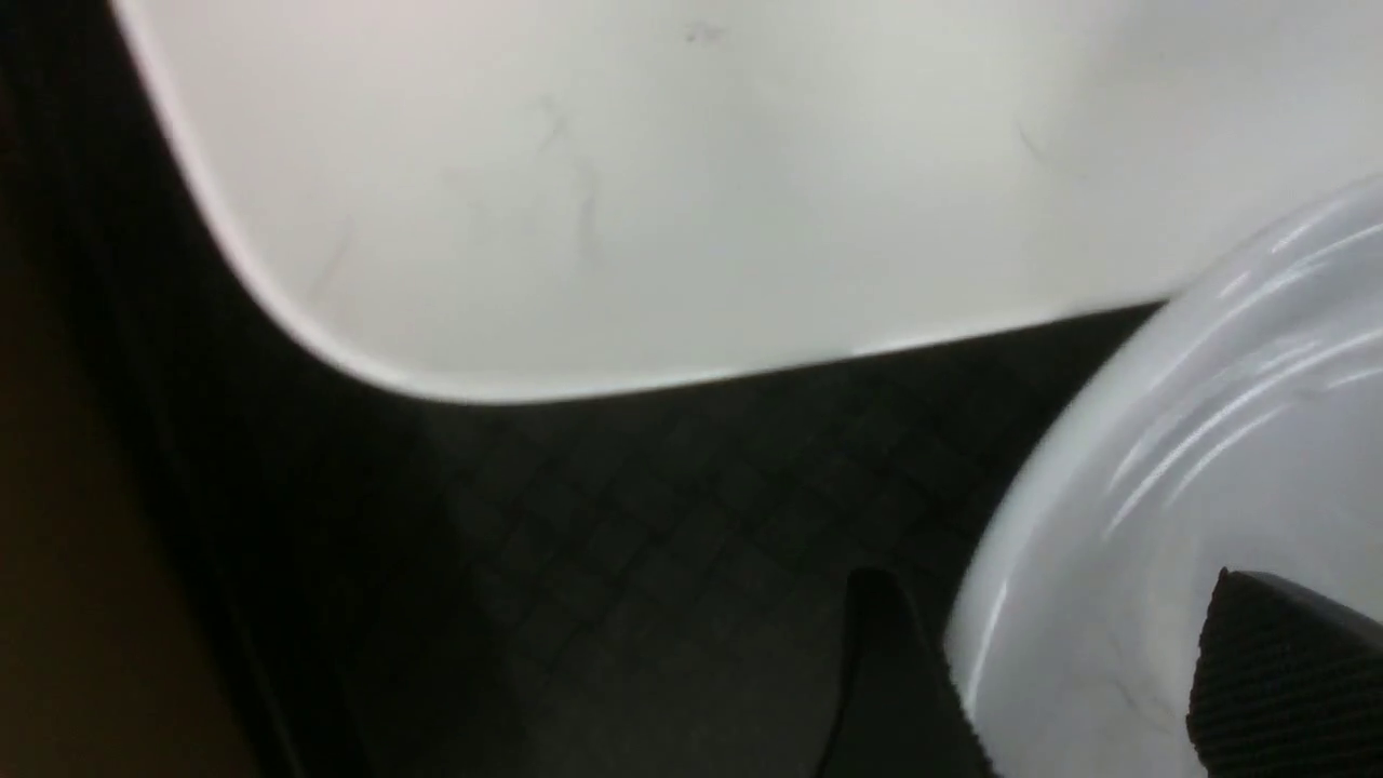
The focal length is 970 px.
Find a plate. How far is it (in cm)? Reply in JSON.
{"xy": [702, 183], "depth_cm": 13.4}
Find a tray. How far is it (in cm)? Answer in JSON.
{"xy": [649, 541], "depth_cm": 16.2}
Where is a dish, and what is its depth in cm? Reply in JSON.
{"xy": [1190, 433], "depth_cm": 13.3}
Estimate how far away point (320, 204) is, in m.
0.136
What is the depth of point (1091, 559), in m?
0.135
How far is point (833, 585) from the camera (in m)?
0.161
